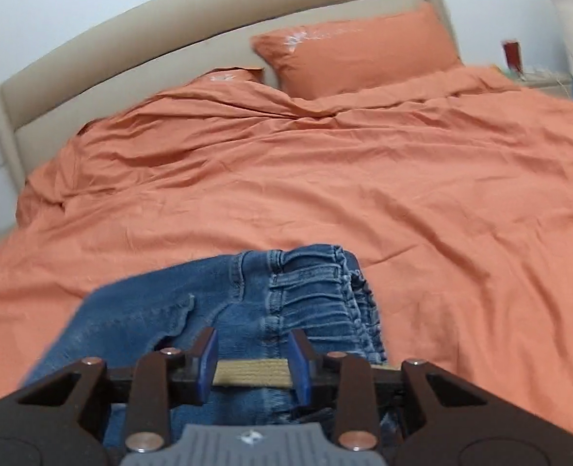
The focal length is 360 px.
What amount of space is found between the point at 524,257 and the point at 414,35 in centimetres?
102.5

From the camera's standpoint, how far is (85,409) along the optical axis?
0.062 metres

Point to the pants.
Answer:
(257, 302)

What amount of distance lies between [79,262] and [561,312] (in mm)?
637

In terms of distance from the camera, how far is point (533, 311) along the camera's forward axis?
22.8 cm

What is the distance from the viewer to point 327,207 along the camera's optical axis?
0.462 metres

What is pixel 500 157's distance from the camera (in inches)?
17.23

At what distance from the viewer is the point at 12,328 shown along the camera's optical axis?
1.342 ft

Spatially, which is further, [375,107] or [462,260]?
[375,107]

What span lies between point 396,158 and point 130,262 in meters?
0.425

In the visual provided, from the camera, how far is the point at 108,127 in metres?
0.990

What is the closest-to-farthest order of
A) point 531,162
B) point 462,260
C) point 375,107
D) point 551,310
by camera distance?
1. point 551,310
2. point 462,260
3. point 531,162
4. point 375,107

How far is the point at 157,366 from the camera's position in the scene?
0.278 feet

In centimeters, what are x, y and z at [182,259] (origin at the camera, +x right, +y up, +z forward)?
(-13.1, -3.3, 44.9)

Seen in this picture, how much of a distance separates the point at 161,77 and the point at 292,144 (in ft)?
2.479

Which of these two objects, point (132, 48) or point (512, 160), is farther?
point (132, 48)

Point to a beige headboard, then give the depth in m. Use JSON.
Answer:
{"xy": [208, 15], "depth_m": 1.153}

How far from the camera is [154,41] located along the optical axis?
3.807ft

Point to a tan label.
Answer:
(250, 372)

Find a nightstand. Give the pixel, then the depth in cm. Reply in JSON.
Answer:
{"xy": [538, 78], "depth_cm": 109.6}

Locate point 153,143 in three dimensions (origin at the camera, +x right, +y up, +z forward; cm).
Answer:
(-35.9, 24.7, 92.9)

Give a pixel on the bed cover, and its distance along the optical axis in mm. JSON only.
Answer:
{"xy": [402, 191], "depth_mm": 443}
